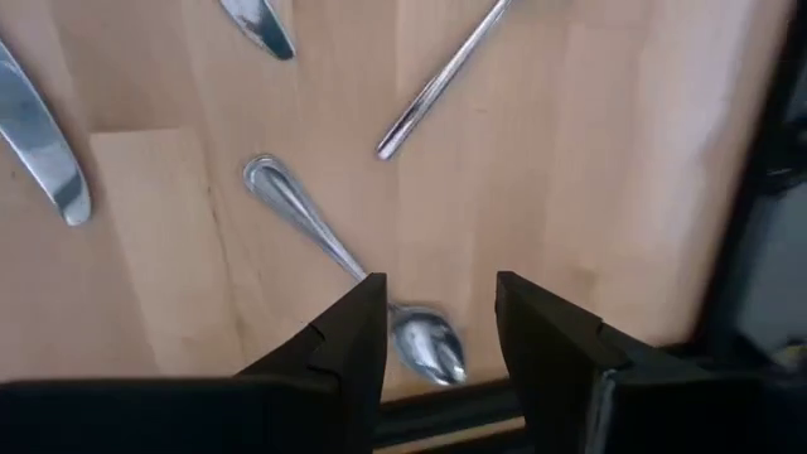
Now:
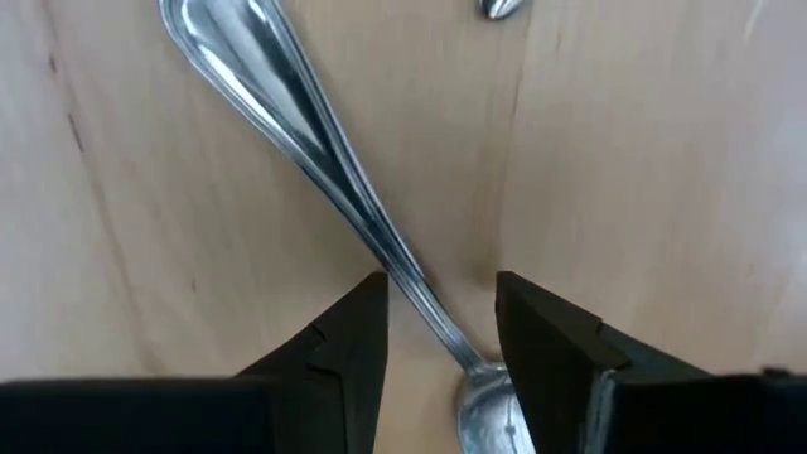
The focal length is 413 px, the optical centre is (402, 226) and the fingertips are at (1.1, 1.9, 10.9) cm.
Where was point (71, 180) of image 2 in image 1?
[210, 235]
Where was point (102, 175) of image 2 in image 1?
[223, 232]
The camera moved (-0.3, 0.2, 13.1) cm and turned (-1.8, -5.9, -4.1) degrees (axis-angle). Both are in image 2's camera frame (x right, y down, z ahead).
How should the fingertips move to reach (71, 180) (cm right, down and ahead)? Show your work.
Same point in image 1: (210, 235)
Lens distortion: small
With the camera's turn undone = (210, 235) rotated by (1.8, 5.9, 4.1) degrees = (260, 210)
Shift in x = 260 − 71 = 189 px
Pixels from centre = 260 − 402 = -142 px
Depth = (focal length × move right − pixels from centre × move ahead) ÷ shift = (413 × (-0.3) − (-142) × 13.1) ÷ 189 = (-123.9 − (-1860.2)) ÷ 189 = 1736.3 ÷ 189 = 9.2 cm
Right of the camera = (x − centre x) × depth ÷ focal length = (71 − 402) × 9.2 ÷ 413 = -7.4 cm
Down from the camera = (y − centre y) × depth ÷ focal length = (180 − 226) × 9.2 ÷ 413 = -1.0 cm
From the fingertips = (right, down, depth) − fingertips = (-7.4, -1.0, 9.2) − (1.1, 1.9, 10.9) = (-8.5, -2.9, -1.7) cm
Between the fingers? no
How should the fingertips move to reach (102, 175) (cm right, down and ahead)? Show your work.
Same point in image 1: (223, 232)
Lens distortion: small
With the camera's turn undone = (223, 232) rotated by (1.8, 5.9, 4.1) degrees = (272, 208)
Shift in x = 272 − 102 = 170 px
Pixels from centre = 272 − 402 = -130 px
Depth = (focal length × move right − pixels from centre × move ahead) ÷ shift = (413 × (-0.3) − (-130) × 13.1) ÷ 170 = (-123.9 − (-1703)) ÷ 170 = 1579.1 ÷ 170 = 9.3 cm
Right of the camera = (x − centre x) × depth ÷ focal length = (102 − 402) × 9.3 ÷ 413 = -6.8 cm
Down from the camera = (y − centre y) × depth ÷ focal length = (175 − 226) × 9.3 ÷ 413 = -1.1 cm
From the fingertips = (right, down, depth) − fingertips = (-6.8, -1.1, 9.3) − (1.1, 1.9, 10.9) = (-7.9, -3.0, -1.6) cm
Between the fingers? no
